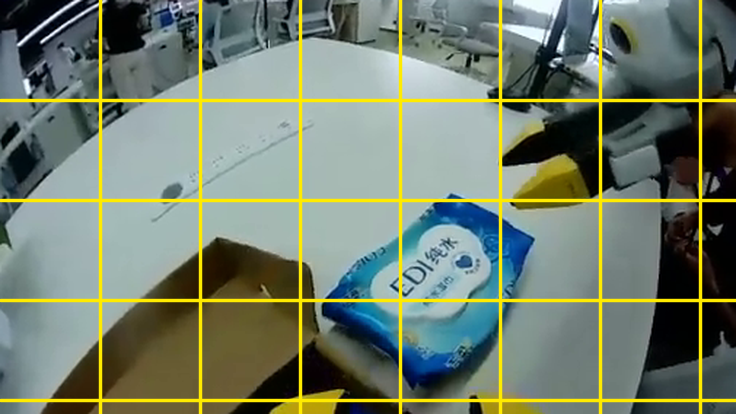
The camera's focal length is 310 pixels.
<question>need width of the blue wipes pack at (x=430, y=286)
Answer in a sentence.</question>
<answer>I'd estimate 4.6 inches.</answer>
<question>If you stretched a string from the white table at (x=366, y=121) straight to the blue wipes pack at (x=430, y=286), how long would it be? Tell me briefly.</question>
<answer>Approximately 13.6 inches.</answer>
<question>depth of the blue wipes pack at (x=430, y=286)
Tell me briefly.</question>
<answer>Estimated at 9.4 inches.</answer>
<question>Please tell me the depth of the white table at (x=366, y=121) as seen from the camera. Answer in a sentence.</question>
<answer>It's roughly 18.4 inches from the lens.</answer>
